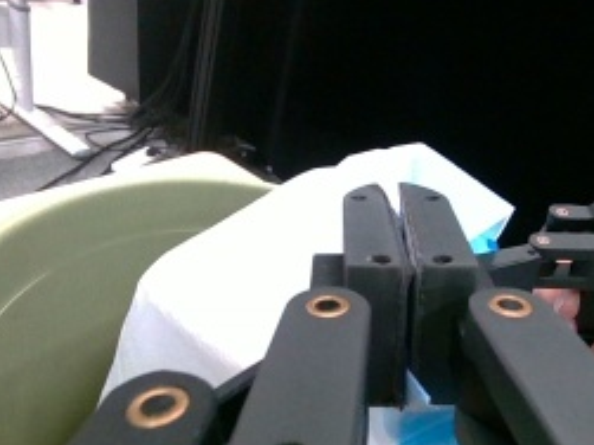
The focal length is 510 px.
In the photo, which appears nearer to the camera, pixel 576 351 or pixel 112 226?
pixel 576 351

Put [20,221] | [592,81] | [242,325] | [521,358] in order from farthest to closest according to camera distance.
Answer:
[592,81]
[20,221]
[242,325]
[521,358]

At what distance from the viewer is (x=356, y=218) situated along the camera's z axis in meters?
0.104

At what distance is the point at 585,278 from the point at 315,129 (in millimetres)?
1461

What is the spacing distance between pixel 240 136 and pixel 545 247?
5.658ft

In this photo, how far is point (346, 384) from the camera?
0.196 feet

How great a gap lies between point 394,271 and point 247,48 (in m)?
1.686

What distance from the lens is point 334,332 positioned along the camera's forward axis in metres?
0.070

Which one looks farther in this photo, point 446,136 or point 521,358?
point 446,136

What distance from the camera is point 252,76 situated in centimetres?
170.5

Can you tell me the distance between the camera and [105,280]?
10.54 inches

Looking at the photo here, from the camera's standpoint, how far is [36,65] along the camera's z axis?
2.428 metres

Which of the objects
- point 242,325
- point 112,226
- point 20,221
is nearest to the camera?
point 242,325

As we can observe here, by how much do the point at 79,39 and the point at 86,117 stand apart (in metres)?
0.973

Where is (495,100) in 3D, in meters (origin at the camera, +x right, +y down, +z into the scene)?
(0.473, -0.290, 1.180)

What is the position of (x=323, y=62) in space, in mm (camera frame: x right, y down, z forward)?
(80, -462, 1504)

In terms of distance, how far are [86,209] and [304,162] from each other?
1.460 metres

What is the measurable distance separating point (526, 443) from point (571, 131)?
3.935 feet

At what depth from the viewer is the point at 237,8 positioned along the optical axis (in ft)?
5.252

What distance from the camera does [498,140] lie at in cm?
119.8

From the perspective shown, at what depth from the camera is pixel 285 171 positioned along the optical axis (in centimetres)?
174.5

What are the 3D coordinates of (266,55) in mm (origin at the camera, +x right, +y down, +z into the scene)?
(-90, -518, 1634)

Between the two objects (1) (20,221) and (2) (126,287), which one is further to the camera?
(2) (126,287)
